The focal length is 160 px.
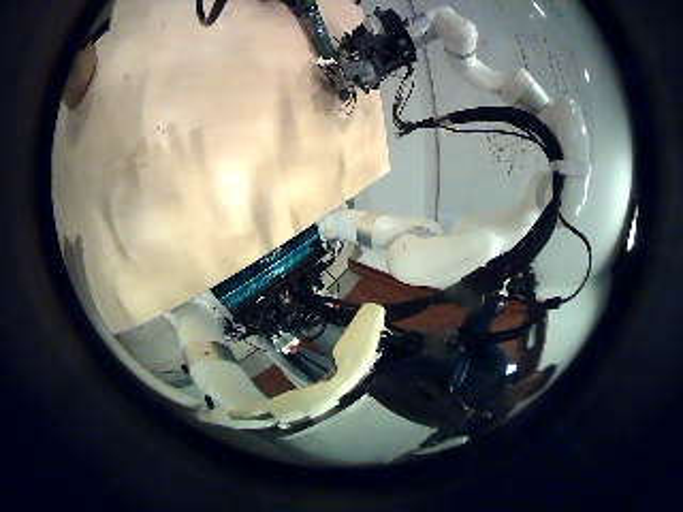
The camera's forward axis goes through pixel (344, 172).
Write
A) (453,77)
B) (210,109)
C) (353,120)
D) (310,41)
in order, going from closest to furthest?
(210,109) < (310,41) < (353,120) < (453,77)

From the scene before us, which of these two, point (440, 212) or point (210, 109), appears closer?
point (210, 109)

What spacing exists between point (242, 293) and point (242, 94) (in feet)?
1.42

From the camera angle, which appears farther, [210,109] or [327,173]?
[327,173]

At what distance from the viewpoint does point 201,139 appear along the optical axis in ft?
0.65

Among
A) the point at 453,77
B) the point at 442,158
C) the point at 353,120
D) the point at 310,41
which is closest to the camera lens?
the point at 310,41

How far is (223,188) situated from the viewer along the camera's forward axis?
0.757 ft

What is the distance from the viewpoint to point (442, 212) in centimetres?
106.6

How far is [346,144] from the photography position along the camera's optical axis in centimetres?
48.2

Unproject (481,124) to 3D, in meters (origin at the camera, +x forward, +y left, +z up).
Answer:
(0.732, -0.795, 0.280)

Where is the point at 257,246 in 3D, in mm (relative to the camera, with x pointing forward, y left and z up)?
(278, 171, -145)

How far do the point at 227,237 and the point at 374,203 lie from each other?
128.8cm

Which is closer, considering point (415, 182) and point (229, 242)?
point (229, 242)

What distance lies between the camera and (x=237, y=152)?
24.9cm

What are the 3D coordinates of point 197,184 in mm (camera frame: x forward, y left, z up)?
(197, 230, -18)

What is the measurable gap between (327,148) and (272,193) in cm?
18.5

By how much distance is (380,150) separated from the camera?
66.6 cm

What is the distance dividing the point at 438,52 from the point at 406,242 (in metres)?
1.08

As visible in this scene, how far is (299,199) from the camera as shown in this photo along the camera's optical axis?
36.0 centimetres

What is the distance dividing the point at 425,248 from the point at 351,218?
224 mm

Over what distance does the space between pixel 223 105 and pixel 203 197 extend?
15.5 cm

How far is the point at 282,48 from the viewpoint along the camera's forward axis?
0.29 meters

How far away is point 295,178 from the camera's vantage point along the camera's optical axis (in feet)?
1.14
